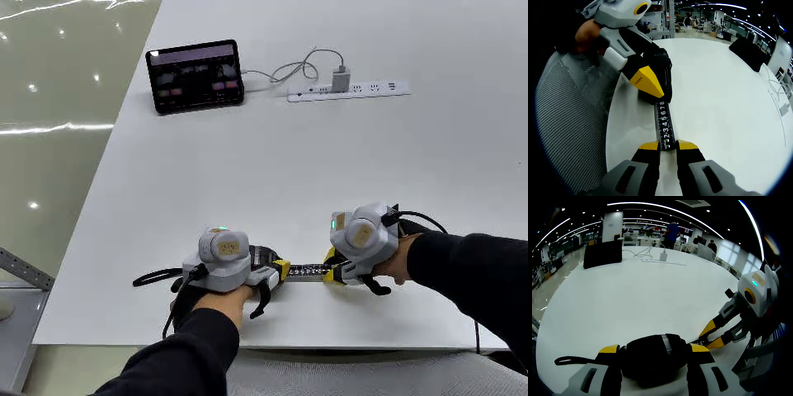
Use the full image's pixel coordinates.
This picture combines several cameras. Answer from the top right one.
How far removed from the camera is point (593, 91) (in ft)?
0.493

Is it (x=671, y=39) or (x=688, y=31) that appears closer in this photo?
(x=671, y=39)

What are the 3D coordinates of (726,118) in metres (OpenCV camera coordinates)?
(0.117, 0.035, 0.137)

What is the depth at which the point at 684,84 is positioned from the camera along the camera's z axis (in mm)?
190

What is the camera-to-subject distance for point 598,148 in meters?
0.115

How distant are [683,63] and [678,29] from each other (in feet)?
12.833

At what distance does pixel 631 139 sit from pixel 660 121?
6.1cm

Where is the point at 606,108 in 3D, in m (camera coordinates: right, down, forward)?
(-0.143, 0.019, 0.175)

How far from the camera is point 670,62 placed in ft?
0.435

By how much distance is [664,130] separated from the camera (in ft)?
0.396

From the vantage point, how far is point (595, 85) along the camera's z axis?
6.16 inches

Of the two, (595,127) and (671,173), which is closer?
(671,173)

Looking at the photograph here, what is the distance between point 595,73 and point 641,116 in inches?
6.65

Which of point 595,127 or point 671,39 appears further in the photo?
point 671,39

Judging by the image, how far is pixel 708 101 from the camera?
162mm

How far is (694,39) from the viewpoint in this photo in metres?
0.405

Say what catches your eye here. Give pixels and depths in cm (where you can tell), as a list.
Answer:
- blade (662,120): 12.9 cm
- mesh chair seat (569,123)

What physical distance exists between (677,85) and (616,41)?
0.149 meters
